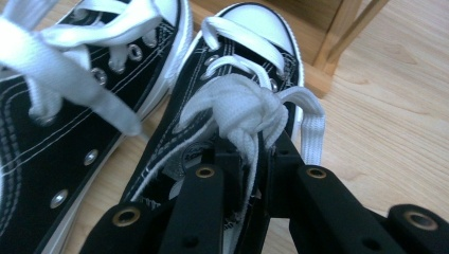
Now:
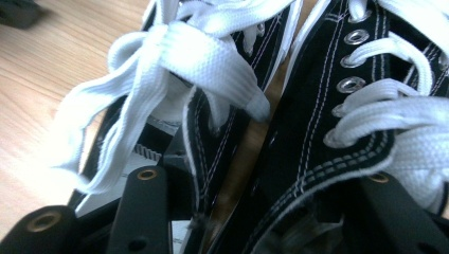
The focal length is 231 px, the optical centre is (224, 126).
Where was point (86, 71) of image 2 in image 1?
out of view
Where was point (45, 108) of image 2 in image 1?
out of view
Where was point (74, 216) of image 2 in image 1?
on the gripper
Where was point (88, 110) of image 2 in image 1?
out of view
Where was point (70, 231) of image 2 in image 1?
on the gripper
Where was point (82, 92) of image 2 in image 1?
out of view
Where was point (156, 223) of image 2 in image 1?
on the gripper
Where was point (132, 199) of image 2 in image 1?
on the gripper
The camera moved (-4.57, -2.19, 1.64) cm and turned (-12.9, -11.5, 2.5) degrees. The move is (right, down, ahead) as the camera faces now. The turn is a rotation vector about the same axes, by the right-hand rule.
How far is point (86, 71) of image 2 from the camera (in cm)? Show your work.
In image 1: out of view, so can't triangulate
Estimated depth ≈ 16.2 cm
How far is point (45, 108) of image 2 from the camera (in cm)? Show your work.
In image 1: out of view, so can't triangulate
Estimated depth ≈ 15.7 cm
